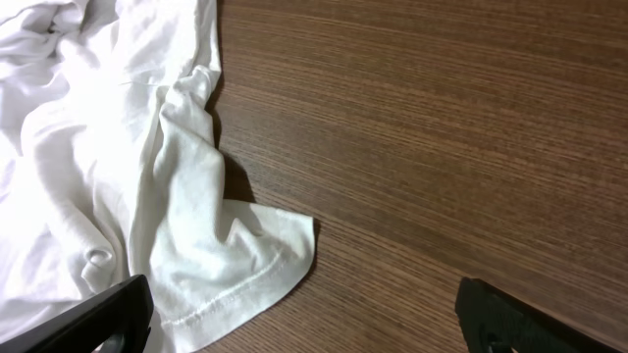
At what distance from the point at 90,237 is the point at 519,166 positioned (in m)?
0.255

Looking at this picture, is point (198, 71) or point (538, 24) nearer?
point (538, 24)

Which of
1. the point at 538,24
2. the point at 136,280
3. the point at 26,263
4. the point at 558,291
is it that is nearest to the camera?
the point at 136,280

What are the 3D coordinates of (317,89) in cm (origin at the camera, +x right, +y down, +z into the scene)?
(0.4, -5.8, 21.7)

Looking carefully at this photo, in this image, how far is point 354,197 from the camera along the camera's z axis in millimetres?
186

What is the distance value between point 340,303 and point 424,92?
0.436 ft

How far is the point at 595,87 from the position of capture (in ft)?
0.551

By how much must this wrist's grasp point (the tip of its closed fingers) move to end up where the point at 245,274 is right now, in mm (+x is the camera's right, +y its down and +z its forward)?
(-35, 18, 76)

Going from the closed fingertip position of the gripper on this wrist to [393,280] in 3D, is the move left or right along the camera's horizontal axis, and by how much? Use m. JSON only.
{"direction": "right", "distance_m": 0.044}

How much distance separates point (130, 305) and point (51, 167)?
249 mm

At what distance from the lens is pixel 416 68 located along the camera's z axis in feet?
0.659

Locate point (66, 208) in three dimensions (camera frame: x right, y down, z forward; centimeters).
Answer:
(-17.0, 2.3, 21.9)

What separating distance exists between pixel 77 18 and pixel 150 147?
206mm

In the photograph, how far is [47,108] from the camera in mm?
293

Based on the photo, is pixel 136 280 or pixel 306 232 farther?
pixel 306 232

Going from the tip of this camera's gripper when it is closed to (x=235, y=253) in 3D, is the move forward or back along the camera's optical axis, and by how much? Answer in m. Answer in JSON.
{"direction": "forward", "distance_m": 0.071}

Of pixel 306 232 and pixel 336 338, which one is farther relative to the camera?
pixel 306 232

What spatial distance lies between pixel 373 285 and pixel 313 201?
0.191 ft

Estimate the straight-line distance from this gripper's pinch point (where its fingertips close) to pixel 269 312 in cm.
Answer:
9.7

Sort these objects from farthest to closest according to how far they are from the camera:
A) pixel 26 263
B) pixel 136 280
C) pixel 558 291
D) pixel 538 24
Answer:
pixel 26 263 > pixel 538 24 > pixel 558 291 > pixel 136 280

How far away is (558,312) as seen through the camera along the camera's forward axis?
143 mm

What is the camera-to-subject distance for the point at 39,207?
10.06 inches

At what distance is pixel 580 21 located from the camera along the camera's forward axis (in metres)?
0.181

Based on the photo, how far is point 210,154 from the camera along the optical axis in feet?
0.663

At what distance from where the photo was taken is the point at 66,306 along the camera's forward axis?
218mm

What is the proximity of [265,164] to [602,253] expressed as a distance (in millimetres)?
182

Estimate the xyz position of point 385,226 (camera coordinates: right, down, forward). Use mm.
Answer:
(41, 28, 176)
